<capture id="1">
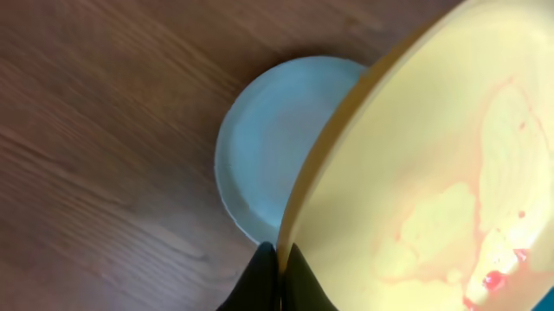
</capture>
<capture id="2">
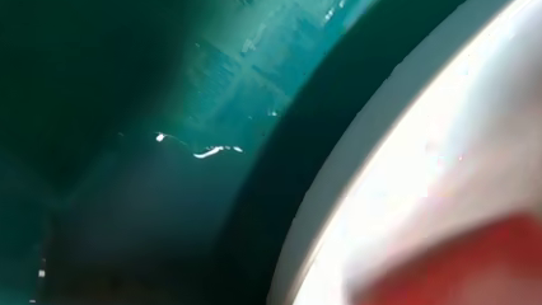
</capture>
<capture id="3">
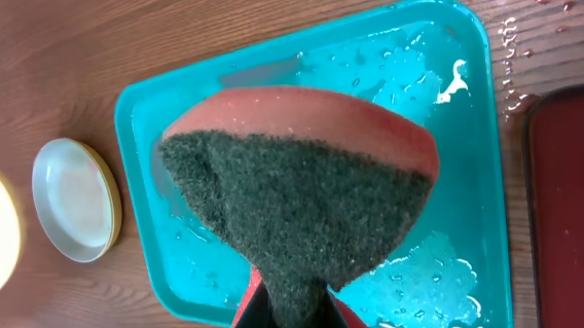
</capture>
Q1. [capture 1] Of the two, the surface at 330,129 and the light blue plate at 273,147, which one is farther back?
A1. The light blue plate at 273,147.

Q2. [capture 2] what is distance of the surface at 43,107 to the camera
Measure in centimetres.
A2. Around 6.3 centimeters.

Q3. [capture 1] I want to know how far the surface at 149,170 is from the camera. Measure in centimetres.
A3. Around 26.9 centimeters.

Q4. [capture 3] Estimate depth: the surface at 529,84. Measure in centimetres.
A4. Around 23.7 centimeters.

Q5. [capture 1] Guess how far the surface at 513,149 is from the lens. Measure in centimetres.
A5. Around 12.2 centimeters.

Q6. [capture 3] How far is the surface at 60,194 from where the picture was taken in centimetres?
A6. Around 52.6 centimeters.

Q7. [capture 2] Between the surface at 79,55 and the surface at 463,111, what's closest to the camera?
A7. The surface at 79,55.

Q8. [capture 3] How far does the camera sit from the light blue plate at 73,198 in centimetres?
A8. Around 51.3 centimeters.

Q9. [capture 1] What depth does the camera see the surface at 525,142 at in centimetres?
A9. Around 12.3 centimeters.

